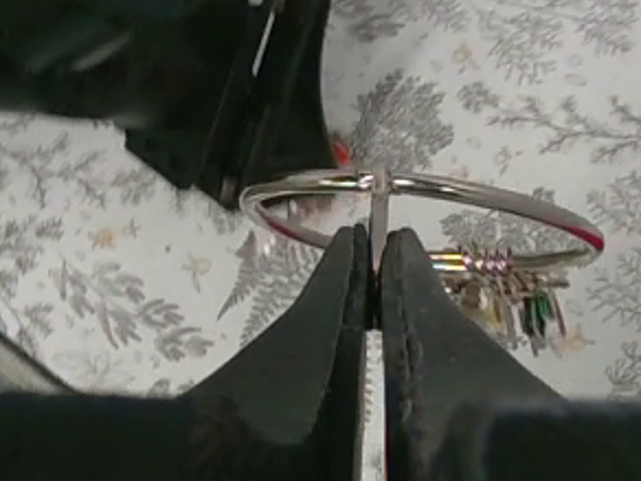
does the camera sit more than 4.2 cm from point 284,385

yep

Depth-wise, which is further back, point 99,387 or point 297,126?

point 99,387

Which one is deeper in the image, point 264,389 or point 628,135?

point 628,135

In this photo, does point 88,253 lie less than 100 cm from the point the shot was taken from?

yep

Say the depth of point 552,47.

44.8 cm

